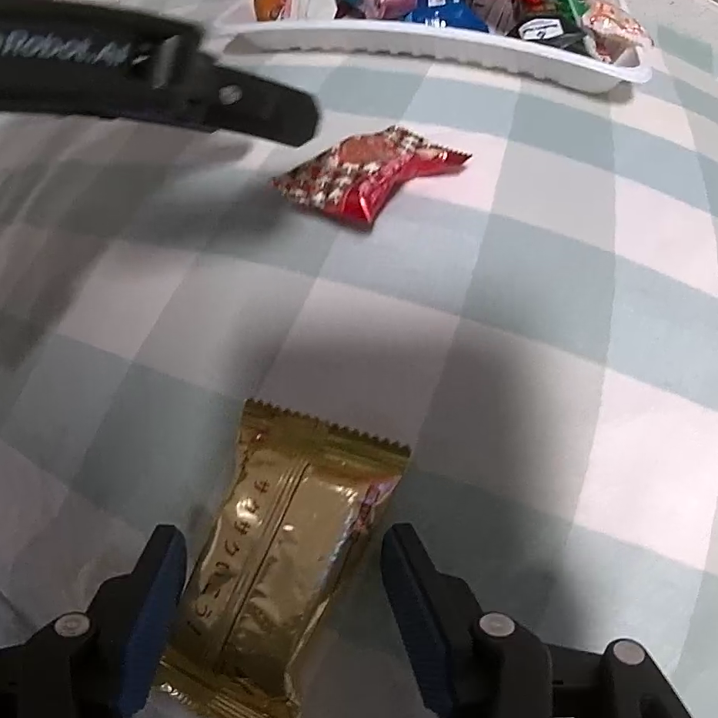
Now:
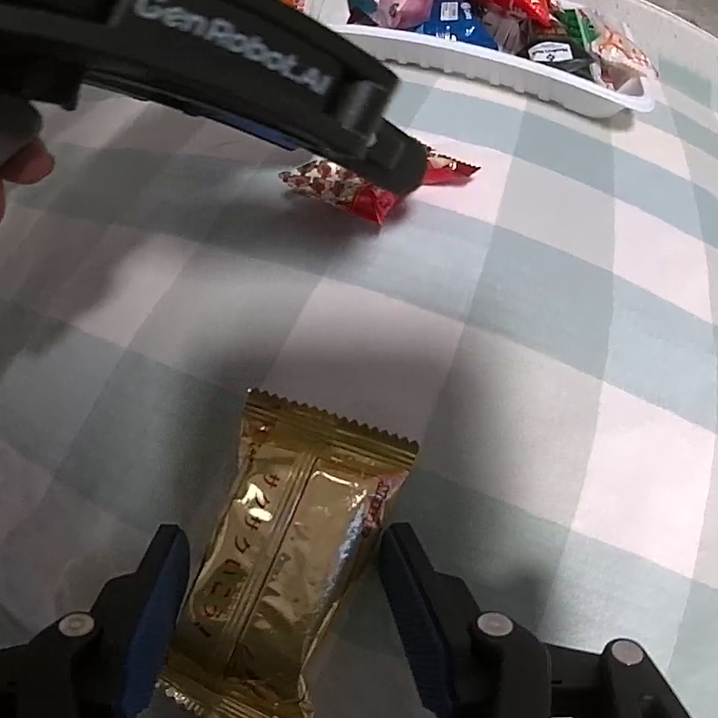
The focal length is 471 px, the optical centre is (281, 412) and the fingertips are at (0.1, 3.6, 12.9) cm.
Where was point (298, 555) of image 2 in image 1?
[285, 558]
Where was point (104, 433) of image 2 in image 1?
[114, 443]
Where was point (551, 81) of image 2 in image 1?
[542, 59]
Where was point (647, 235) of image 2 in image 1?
[650, 211]
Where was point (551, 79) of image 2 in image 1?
[541, 57]
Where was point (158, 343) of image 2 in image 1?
[159, 353]
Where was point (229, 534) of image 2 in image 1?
[221, 537]
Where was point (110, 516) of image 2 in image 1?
[120, 522]
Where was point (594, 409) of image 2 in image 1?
[596, 399]
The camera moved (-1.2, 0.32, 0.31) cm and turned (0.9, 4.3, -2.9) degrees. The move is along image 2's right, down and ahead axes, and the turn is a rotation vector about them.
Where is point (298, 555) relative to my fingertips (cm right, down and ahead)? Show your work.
Match in image 1: (285, 558)
Lens distortion: small
Without the rotation = (285, 558) rotated by (-0.9, -4.3, 2.9) degrees = (242, 566)
Disparity in x = 242 − 298 = -56 px
Pixels from centre = 242 − 281 = -39 px
Depth = (focal length × move right − pixels from centre × move ahead) / disparity = (471 × (-1.2) − (-39) × 0.31) / (-56) = (-565.2 − (-12.09)) / (-56) = -553.11 / (-56) = 9.9 cm
Right of the camera = (x − centre x) × depth / focal length = (298 − 281) × 9.9 / 471 = 0.4 cm
Down from the camera = (y − centre y) × depth / focal length = (555 − 412) × 9.9 / 471 = 3.0 cm
Offset = (right, down, depth) − fingertips = (0.4, 3.0, 9.9) − (0.1, 3.6, 12.9) = (0.3, -0.6, -3.0) cm
Between the fingers? maybe
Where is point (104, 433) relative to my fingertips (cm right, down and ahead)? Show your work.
Match in image 1: (114, 443)
Lens distortion: small
Without the rotation = (114, 443) rotated by (-0.9, -4.3, 2.9) degrees = (71, 442)
Disparity in x = 71 − 104 = -33 px
Pixels from centre = 71 − 281 = -210 px
Depth = (focal length × move right − pixels from centre × move ahead) / disparity = (471 × (-1.2) − (-210) × 0.31) / (-33) = (-565.2 − (-65.1)) / (-33) = -500.1 / (-33) = 15.2 cm
Right of the camera ≈ -6.0 cm
Down from the camera ≈ 0.7 cm
Offset = (right, down, depth) − fingertips = (-6.0, 0.7, 15.2) − (0.1, 3.6, 12.9) = (-6.1, -2.9, 2.3) cm
Between the fingers? no
